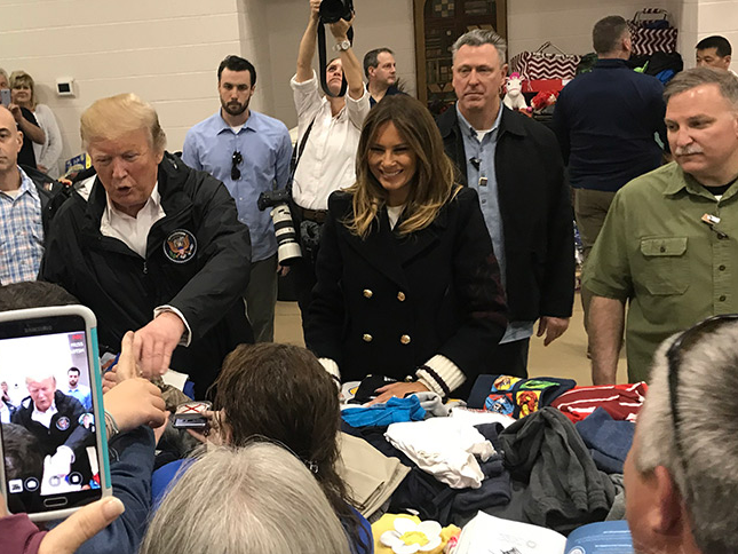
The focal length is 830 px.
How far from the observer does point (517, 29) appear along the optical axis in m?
7.30

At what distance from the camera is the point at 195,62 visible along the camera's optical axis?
662 centimetres

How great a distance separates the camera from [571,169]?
4.83m

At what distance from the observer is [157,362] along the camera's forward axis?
186 centimetres

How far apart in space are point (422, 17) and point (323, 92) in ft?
10.7

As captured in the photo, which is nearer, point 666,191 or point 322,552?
point 322,552

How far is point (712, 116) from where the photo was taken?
2.35 metres

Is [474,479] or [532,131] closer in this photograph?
[474,479]

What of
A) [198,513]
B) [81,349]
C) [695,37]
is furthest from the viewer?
[695,37]

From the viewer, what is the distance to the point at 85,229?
7.75ft

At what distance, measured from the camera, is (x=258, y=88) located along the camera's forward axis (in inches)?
275

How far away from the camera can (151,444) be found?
4.39 ft

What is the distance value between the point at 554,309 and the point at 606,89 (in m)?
1.91

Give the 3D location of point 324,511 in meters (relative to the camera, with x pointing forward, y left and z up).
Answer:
(0.94, 0.05, -0.26)

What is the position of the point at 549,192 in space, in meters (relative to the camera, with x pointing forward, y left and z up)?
(3.13, -0.66, 0.31)

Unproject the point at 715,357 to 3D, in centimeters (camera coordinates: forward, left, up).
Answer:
(98, -39, -9)

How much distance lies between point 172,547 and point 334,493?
2.16 feet

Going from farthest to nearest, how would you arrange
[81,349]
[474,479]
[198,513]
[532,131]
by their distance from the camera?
[532,131] > [474,479] > [81,349] > [198,513]

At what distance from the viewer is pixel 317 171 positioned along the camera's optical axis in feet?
13.7

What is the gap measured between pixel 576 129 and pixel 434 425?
10.1 feet

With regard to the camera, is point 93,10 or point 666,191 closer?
point 666,191

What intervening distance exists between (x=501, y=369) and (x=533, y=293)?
34cm

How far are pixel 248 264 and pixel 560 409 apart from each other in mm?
941
